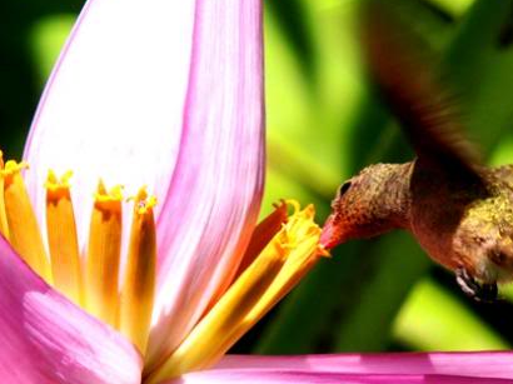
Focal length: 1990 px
How much distance lies between the yellow stamen at pixel (248,297) and point (155,150), point to point? Reply in plain English.

Roughly 3.9 cm in a straight line.

Along the viewing direction, how far away is the hovering hummingbird at pixel (469,189)? Reply in plain English.

It's about 44.4 cm away.

does the camera sit more than 90 cm from the yellow stamen at pixel (248,297)

no

Find the distance between point (139,108) and the camera. Reply in plain English.

Its depth is about 43.5 cm.

Can you tell if point (149,16) is closer to the camera than point (352,282)?

yes

